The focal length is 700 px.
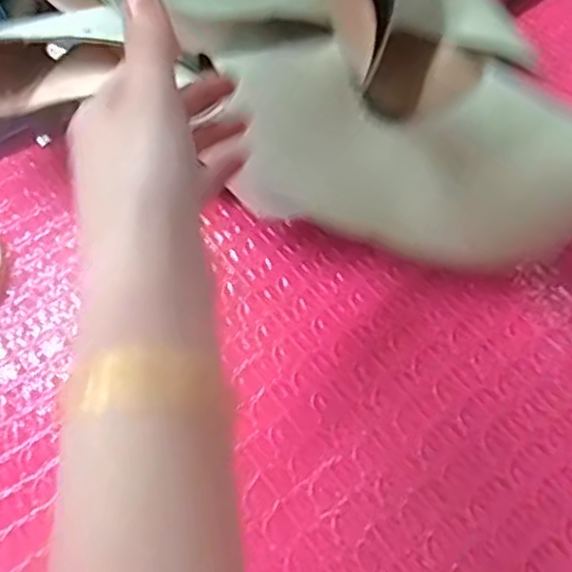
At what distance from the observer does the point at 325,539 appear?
1.136 feet

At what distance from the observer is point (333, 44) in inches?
14.56

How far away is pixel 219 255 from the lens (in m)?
0.418

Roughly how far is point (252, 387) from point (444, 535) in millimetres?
114

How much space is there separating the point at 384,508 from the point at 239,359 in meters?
0.102

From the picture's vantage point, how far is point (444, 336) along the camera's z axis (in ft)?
1.273

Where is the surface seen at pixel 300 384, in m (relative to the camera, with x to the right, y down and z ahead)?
(0.007, 0.049, 0.381)

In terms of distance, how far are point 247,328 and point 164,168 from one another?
19.7 cm

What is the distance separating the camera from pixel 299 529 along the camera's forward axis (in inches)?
13.72

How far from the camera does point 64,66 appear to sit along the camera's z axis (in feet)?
1.326

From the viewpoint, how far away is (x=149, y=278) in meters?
0.200

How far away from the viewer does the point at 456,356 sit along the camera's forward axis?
0.383m

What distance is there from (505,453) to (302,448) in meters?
0.098

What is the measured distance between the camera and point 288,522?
35.0 cm

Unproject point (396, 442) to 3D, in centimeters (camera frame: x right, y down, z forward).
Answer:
(5.4, 7.4, 36.4)

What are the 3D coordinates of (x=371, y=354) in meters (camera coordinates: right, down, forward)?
(0.045, 0.034, 0.386)
